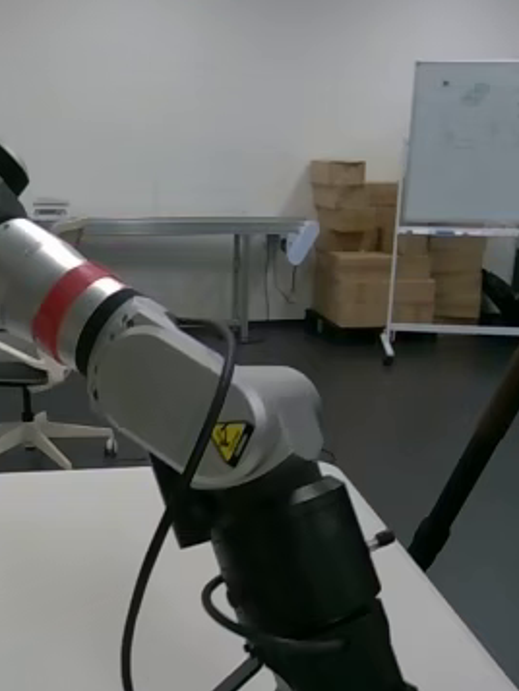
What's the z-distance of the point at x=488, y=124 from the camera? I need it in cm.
~431 centimetres
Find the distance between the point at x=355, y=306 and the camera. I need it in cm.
~477 centimetres
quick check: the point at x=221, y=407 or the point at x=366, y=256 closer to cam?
the point at x=221, y=407
